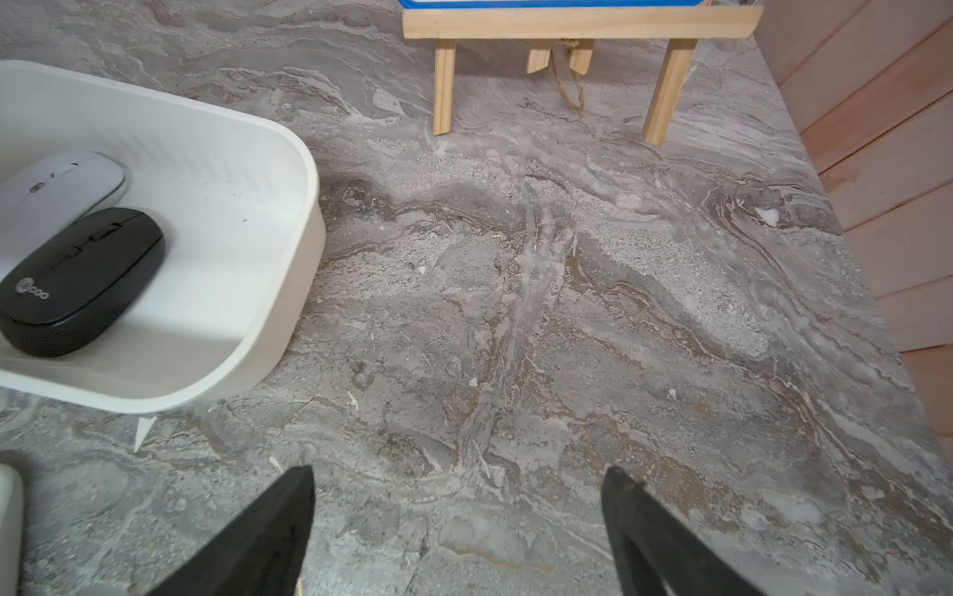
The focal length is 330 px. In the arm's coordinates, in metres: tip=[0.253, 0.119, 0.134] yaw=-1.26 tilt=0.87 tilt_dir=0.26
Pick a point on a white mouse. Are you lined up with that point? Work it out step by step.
White mouse: pixel (74, 183)
Spot straight below the gripper: (448, 463)
Gap right in the image ≈ -0.262 m
Gap up in the image ≈ 0.164 m
Image right, in the arm's axes = (cos(yaw), sin(yaw)) = (cos(-1.26), sin(-1.26)) = (0.306, -0.952)
Image up, in the arm's axes = (-sin(yaw), cos(yaw)) = (0.952, 0.306)
Move = gap right * image right + gap up * image up = -0.262 * (0.306, -0.952) + 0.164 * (0.952, 0.306) = (0.076, 0.300) m
New position = tip + move = (0.253, 0.119) + (0.076, 0.300) = (0.329, 0.419) m
Length of the move = sqrt(0.076^2 + 0.300^2) = 0.309 m
Lined up (within 0.02 m)? 0.309 >= 0.02, so no
